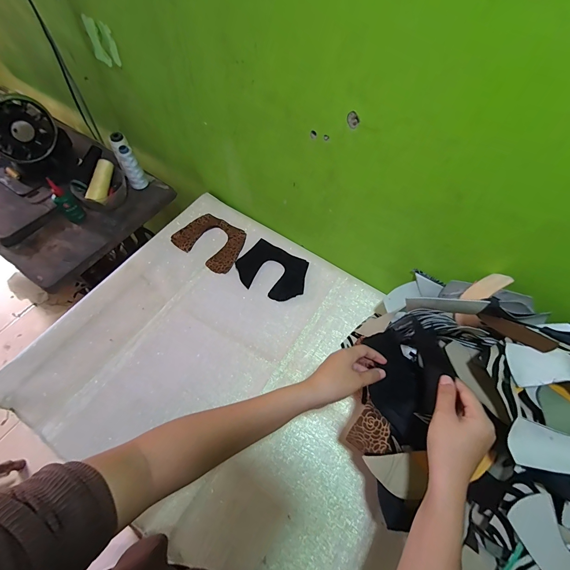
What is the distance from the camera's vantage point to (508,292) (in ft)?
1.620

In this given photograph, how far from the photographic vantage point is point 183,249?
2.360 ft

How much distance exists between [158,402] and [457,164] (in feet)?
1.999

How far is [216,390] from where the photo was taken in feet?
1.877

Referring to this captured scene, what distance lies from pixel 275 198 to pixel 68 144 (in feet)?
1.878

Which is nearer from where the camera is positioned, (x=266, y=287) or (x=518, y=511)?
(x=518, y=511)

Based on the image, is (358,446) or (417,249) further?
(417,249)

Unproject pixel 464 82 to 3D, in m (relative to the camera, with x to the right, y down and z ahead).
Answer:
(0.199, -0.224, 0.338)

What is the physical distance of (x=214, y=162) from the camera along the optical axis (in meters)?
0.724

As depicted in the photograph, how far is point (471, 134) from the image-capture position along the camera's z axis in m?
0.366

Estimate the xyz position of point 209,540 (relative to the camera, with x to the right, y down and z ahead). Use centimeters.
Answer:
(-11.5, 38.6, 46.2)

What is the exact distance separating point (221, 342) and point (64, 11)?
755mm

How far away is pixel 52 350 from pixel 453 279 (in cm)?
76.1

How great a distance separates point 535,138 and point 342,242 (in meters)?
0.359

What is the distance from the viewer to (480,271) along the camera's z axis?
0.497 metres

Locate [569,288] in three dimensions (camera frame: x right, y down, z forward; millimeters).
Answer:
(401, 5, 431)

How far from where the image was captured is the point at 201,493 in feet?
1.628

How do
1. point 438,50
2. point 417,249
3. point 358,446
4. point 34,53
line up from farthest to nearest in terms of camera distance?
point 34,53 > point 417,249 > point 358,446 > point 438,50

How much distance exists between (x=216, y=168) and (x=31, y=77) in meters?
0.720

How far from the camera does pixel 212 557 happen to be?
0.450 m

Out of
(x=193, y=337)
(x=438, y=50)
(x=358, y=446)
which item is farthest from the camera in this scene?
(x=193, y=337)

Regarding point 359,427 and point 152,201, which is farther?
point 152,201

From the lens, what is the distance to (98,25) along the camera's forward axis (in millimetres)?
602
